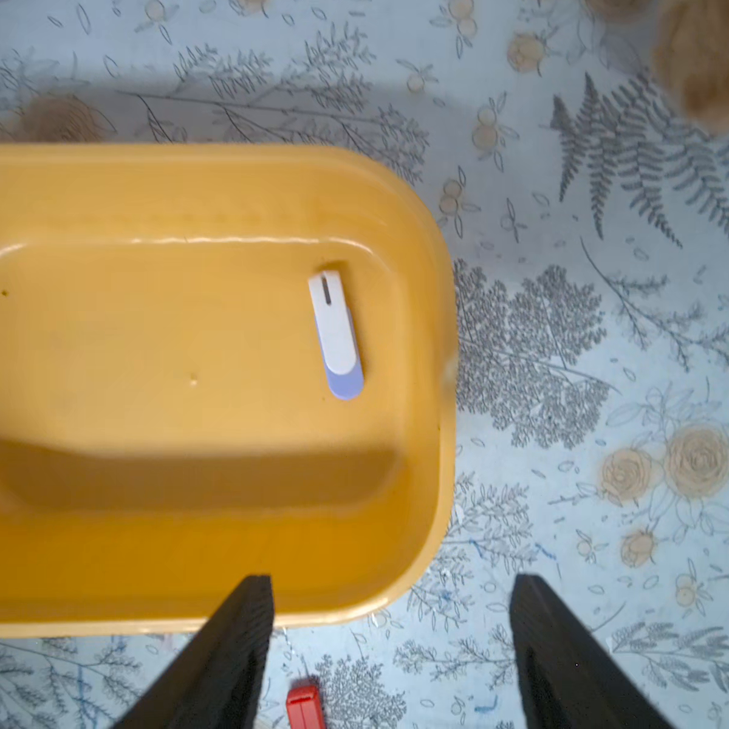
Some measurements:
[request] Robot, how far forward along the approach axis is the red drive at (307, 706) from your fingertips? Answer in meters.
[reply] About 0.056 meters
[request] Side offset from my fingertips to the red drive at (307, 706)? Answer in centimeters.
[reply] 4.6 centimeters to the left
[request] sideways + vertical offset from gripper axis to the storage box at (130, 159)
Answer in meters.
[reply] 0.092 meters to the left, then 0.084 meters up
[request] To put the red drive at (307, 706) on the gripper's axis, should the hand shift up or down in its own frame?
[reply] Down
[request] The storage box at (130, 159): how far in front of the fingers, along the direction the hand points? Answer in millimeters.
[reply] About 92 millimeters
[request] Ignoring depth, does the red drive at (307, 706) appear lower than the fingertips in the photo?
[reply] Yes
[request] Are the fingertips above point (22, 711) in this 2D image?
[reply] Yes
